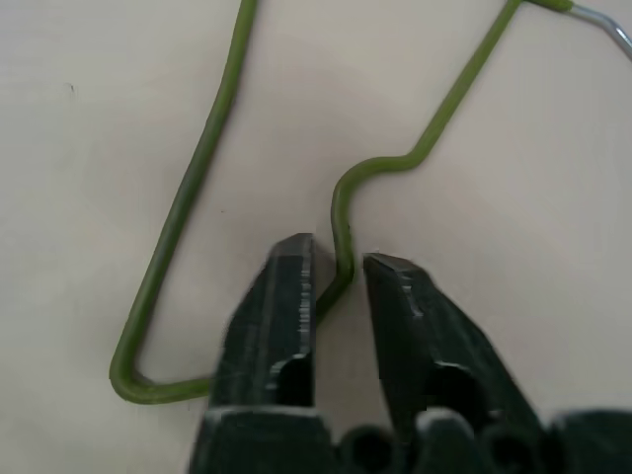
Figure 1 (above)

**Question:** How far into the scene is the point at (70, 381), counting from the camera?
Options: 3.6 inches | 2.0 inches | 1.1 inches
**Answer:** 3.6 inches

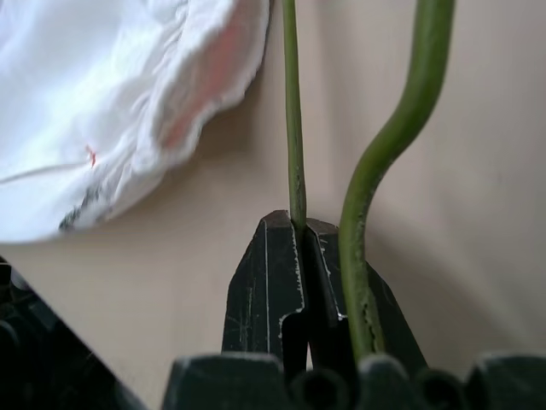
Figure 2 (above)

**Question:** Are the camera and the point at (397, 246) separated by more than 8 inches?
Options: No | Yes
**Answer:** No

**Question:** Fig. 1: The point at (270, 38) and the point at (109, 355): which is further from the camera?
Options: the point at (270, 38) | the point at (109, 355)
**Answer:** the point at (270, 38)

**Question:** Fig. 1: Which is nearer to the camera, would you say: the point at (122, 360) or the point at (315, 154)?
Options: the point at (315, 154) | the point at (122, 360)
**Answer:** the point at (122, 360)

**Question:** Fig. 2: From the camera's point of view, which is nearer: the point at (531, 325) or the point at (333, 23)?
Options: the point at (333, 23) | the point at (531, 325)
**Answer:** the point at (531, 325)

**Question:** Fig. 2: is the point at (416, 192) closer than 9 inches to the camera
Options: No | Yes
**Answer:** Yes

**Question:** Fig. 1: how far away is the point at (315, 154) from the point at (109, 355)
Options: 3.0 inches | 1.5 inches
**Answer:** 3.0 inches

